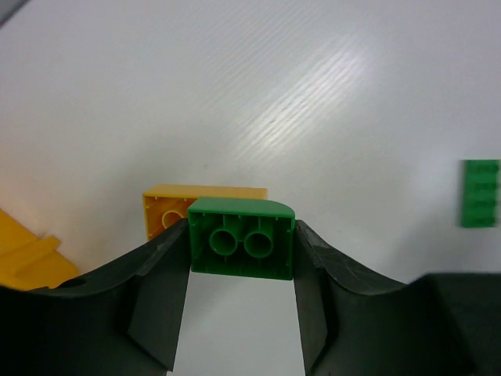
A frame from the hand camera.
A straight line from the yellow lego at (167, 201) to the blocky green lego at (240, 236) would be 2.4 inches long.
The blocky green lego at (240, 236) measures 1.8 inches across.
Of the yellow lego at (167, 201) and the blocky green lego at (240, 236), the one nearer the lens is the blocky green lego.
